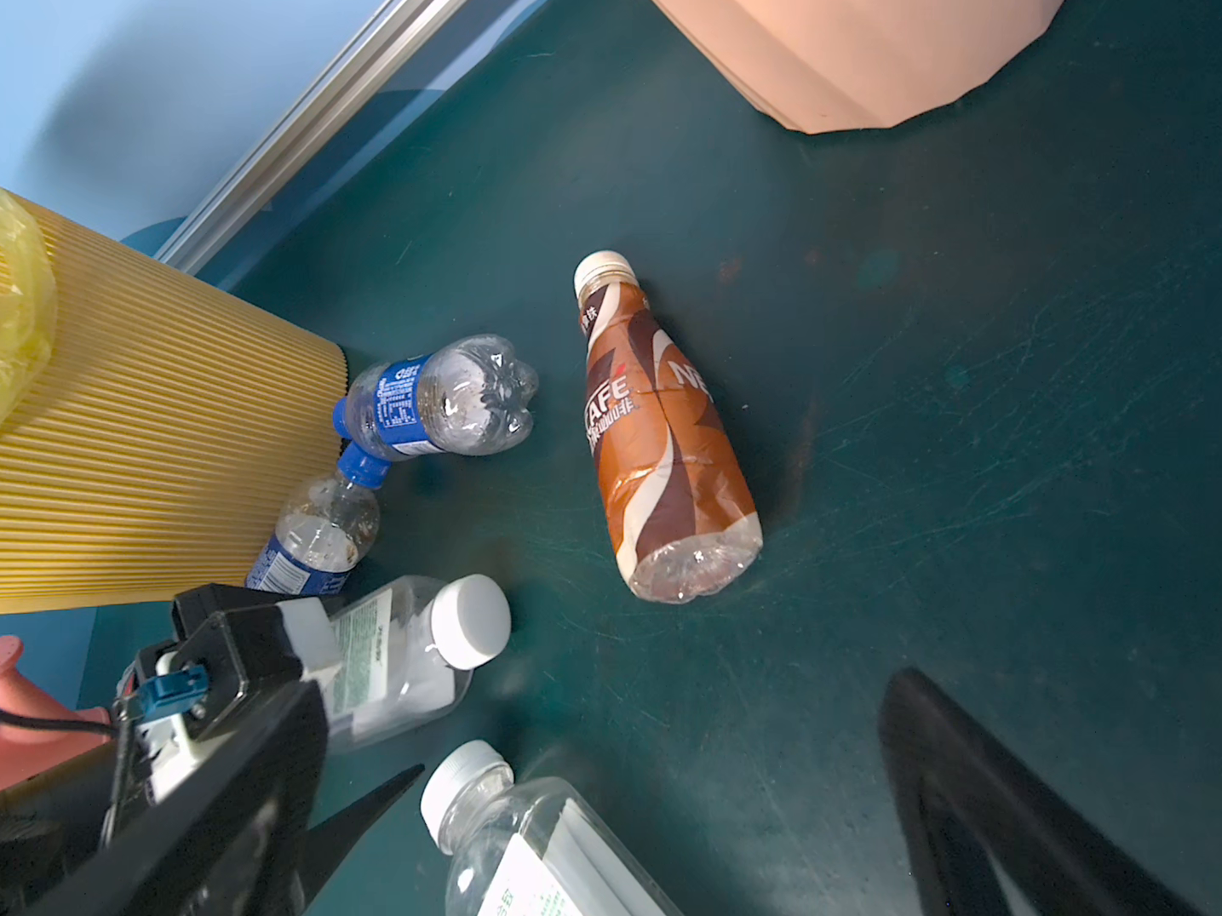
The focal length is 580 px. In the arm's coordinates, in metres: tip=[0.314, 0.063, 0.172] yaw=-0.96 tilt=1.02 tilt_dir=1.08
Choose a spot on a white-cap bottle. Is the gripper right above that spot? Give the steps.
White-cap bottle: at (416, 636)
Spot straight below the gripper: (831, 665)
Offset right in the picture ~ -0.194 m
Offset up in the picture ~ 0.010 m
Picture right, in the arm's axes = (cos(yaw), sin(yaw)) = (cos(-0.96), sin(-0.96)) = (0.574, -0.819)
Picture up, in the arm's axes = (-sin(yaw), cos(yaw)) = (0.819, 0.574)
Move = offset right * picture right + offset up * picture up = -0.194 * (0.574, -0.819) + 0.010 * (0.819, 0.574) = (-0.103, 0.165) m
Target = tip + move = (0.314, 0.063) + (-0.103, 0.165) = (0.211, 0.228) m
Length of the move = sqrt((-0.103)**2 + 0.165**2) = 0.195 m
Lined up (within 0.02 m)? 0.195 >= 0.02, so no
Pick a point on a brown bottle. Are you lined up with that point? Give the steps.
Brown bottle: at (683, 518)
Spot straight below the gripper: (831, 665)
Offset right in the picture ~ -0.027 m
Offset up in the picture ~ 0.046 m
Picture right, in the arm's axes = (cos(yaw), sin(yaw)) = (cos(-0.96), sin(-0.96)) = (0.574, -0.819)
Picture up, in the arm's axes = (-sin(yaw), cos(yaw)) = (0.819, 0.574)
Move = offset right * picture right + offset up * picture up = -0.027 * (0.574, -0.819) + 0.046 * (0.819, 0.574) = (0.022, 0.049) m
Target = tip + move = (0.314, 0.063) + (0.022, 0.049) = (0.336, 0.112) m
Length of the move = sqrt(0.022**2 + 0.049**2) = 0.054 m
Lined up (within 0.02 m)? 0.054 >= 0.02, so no
